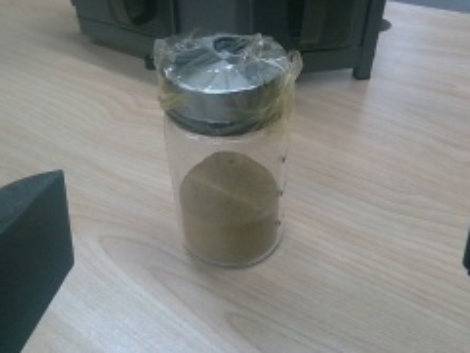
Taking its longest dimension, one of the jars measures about 4.8 inches.
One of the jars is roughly 2.3 inches across.
